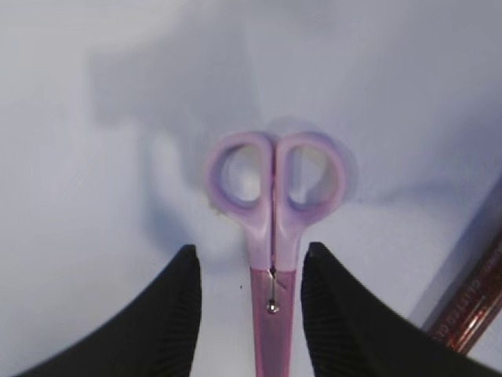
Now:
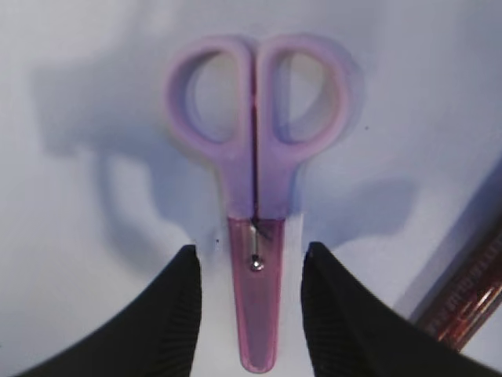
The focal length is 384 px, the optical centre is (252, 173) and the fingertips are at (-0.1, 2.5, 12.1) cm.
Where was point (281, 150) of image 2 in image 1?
[293, 216]
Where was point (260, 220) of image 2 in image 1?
[276, 271]
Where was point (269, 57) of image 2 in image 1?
[286, 150]
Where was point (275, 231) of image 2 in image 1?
[288, 281]
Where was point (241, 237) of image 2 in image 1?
[260, 285]
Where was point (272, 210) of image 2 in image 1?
[286, 263]
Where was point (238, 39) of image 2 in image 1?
[263, 136]
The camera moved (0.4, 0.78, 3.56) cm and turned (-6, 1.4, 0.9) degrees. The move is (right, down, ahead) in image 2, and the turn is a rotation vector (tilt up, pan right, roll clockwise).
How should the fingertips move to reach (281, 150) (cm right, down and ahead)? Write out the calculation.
Match in image 1: (293, 216)
Lens distortion: small
Corrected for the turn = (293, 216) rotated by (6, -1.4, -0.9) degrees = (284, 175)
Shift in y = 175 - 150 = 25 px
Pixels from centre = 175 - 173 = 2 px
Depth = (focal length · move down - pixels from centre · move ahead) / shift = (384 · 0.78 - 2 · 3.56) / 25 = (299.52 - 7.12) / 25 = 292.4 / 25 = 11.7 cm
Right of the camera = (x - centre x) · depth / focal length = (281 - 252) · 11.7 / 384 = 0.9 cm
Down from the camera = (y - centre y) · depth / focal length = (150 - 173) · 11.7 / 384 = -0.7 cm
From the fingertips = (right, down, depth) - fingertips = (0.9, -0.7, 11.7) - (-0.1, 2.5, 12.1) = (1.0, -3.2, -0.4) cm
Is that point where the fingertips would close? no
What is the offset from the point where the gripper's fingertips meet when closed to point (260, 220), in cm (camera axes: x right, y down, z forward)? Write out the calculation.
Match in image 1: (276, 271)
Lens distortion: small
Corrected for the turn = (276, 271) rotated by (6, -1.4, -0.9) degrees = (267, 229)
Shift in y = 229 - 220 = 9 px, too small to triangulate
Estimated depth ≈ 12.3 cm
Right of the camera = (x - centre x) · depth / focal length = (260 - 252) · 12.3 / 384 = 0.3 cm
Down from the camera = (y - centre y) · depth / focal length = (220 - 173) · 12.3 / 384 = 1.5 cm
From the fingertips = (right, down, depth) - fingertips = (0.3, 1.5, 12.3) - (-0.1, 2.5, 12.1) = (0.4, -1.0, 0.2) cm
Is that point where the fingertips would close? maybe
